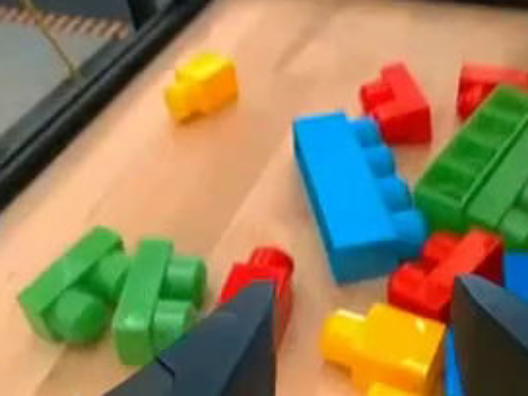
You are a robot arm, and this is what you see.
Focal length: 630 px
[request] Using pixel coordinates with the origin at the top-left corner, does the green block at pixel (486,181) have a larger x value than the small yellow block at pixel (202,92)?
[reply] yes
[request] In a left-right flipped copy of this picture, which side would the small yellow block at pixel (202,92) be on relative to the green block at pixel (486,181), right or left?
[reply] right
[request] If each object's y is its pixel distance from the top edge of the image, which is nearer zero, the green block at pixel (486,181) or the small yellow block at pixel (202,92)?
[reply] the small yellow block
